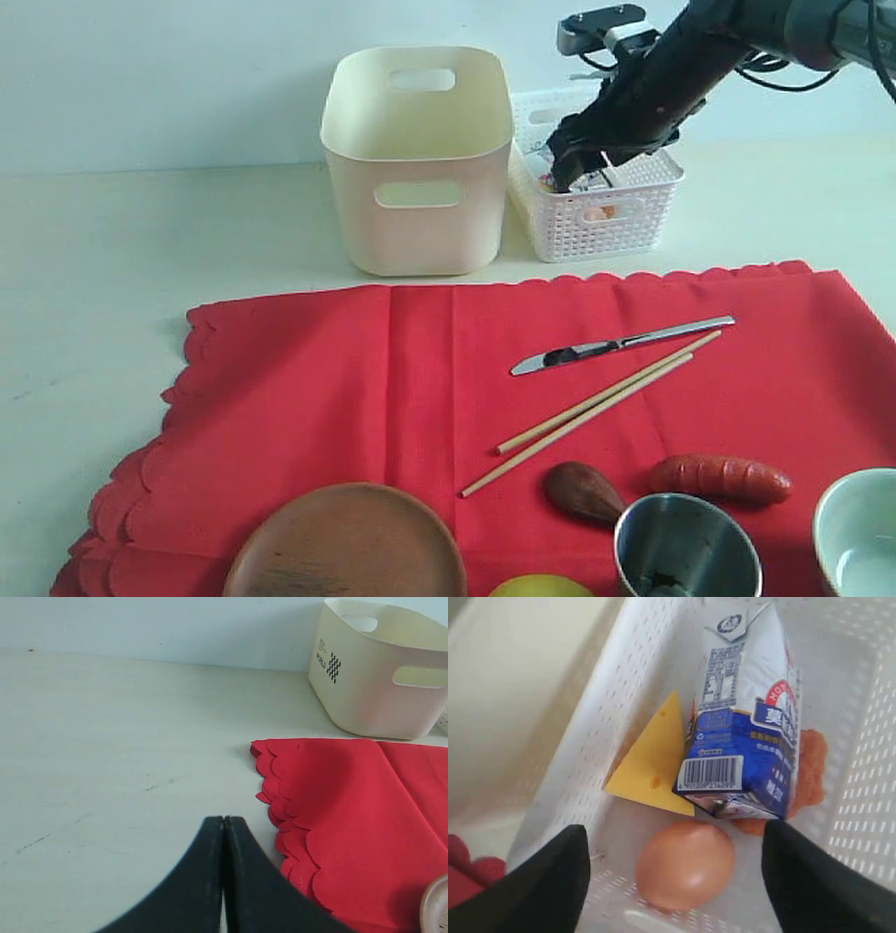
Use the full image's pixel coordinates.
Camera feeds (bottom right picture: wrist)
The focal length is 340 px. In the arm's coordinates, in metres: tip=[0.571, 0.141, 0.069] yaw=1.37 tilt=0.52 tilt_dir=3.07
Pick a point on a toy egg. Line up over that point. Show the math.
Toy egg: pixel (686, 867)
Where the gripper would land: (679, 835)
Offset right in the image ≈ 0.004 m
Offset up in the image ≈ -0.014 m
Image right, in the arm's axes = (cos(yaw), sin(yaw)) = (cos(1.37), sin(1.37)) = (0.199, 0.980)
Image up, in the arm's axes = (-sin(yaw), cos(yaw)) = (-0.980, 0.199)
Move = offset right × image right + offset up × image up = 0.004 × (0.199, 0.980) + (-0.014) × (-0.980, 0.199) = (0.015, 0.001) m
Target = tip + move = (0.571, 0.141) + (0.015, 0.001) = (0.586, 0.142) m
Length of the move = √(0.015² + 0.001²) = 0.015 m
Lined up before the move (within 0.02 m)? 0.015 < 0.02, so yes
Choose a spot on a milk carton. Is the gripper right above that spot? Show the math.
Milk carton: pixel (745, 716)
Where the gripper would land: (679, 835)
Offset right in the image ≈ 0.029 m
Offset up in the image ≈ 0.056 m
Image right, in the arm's axes = (cos(yaw), sin(yaw)) = (cos(1.37), sin(1.37)) = (0.199, 0.980)
Image up, in the arm's axes = (-sin(yaw), cos(yaw)) = (-0.980, 0.199)
Move = offset right × image right + offset up × image up = 0.029 × (0.199, 0.980) + 0.056 × (-0.980, 0.199) = (-0.049, 0.040) m
Target = tip + move = (0.571, 0.141) + (-0.049, 0.040) = (0.522, 0.181) m
Length of the move = √((-0.049)² + 0.040²) = 0.063 m
Lined up (within 0.02 m)? 0.063 ≥ 0.02, so no
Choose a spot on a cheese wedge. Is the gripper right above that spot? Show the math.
Cheese wedge: pixel (654, 761)
Where the gripper would land: (679, 835)
Offset right in the image ≈ -0.014 m
Offset up in the image ≈ 0.039 m
Image right, in the arm's axes = (cos(yaw), sin(yaw)) = (cos(1.37), sin(1.37)) = (0.199, 0.980)
Image up, in the arm's axes = (-sin(yaw), cos(yaw)) = (-0.980, 0.199)
Move = offset right × image right + offset up × image up = -0.014 × (0.199, 0.980) + 0.039 × (-0.980, 0.199) = (-0.041, -0.006) m
Target = tip + move = (0.571, 0.141) + (-0.041, -0.006) = (0.530, 0.135) m
Length of the move = √((-0.041)² + (-0.006)²) = 0.041 m
Lined up (within 0.02 m)? 0.041 ≥ 0.02, so no
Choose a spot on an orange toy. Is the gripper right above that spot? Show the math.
Orange toy: pixel (808, 772)
Where the gripper would land: (679, 835)
Offset right in the image ≈ 0.071 m
Offset up in the image ≈ 0.035 m
Image right, in the arm's axes = (cos(yaw), sin(yaw)) = (cos(1.37), sin(1.37)) = (0.199, 0.980)
Image up, in the arm's axes = (-sin(yaw), cos(yaw)) = (-0.980, 0.199)
Move = offset right × image right + offset up × image up = 0.071 × (0.199, 0.980) + 0.035 × (-0.980, 0.199) = (-0.020, 0.077) m
Target = tip + move = (0.571, 0.141) + (-0.020, 0.077) = (0.551, 0.218) m
Length of the move = √((-0.020)² + 0.077²) = 0.080 m
Lined up (within 0.02 m)? 0.080 ≥ 0.02, so no
